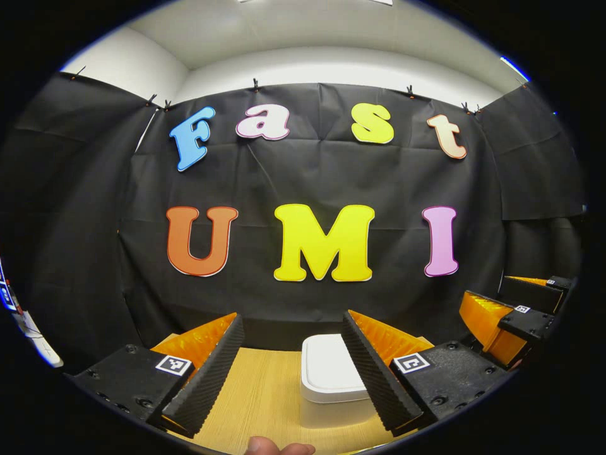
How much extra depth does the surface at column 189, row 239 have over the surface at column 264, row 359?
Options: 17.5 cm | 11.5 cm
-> 11.5 cm
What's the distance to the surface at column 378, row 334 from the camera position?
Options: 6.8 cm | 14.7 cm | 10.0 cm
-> 10.0 cm
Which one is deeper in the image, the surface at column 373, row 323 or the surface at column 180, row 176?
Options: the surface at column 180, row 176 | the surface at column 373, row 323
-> the surface at column 180, row 176
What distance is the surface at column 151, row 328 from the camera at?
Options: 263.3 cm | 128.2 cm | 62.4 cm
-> 62.4 cm
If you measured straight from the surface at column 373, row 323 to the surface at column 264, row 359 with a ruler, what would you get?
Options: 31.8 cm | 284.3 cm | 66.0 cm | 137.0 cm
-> 66.0 cm
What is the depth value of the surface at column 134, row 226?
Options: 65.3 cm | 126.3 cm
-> 65.3 cm
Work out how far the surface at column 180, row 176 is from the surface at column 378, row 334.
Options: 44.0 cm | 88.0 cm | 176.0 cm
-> 88.0 cm
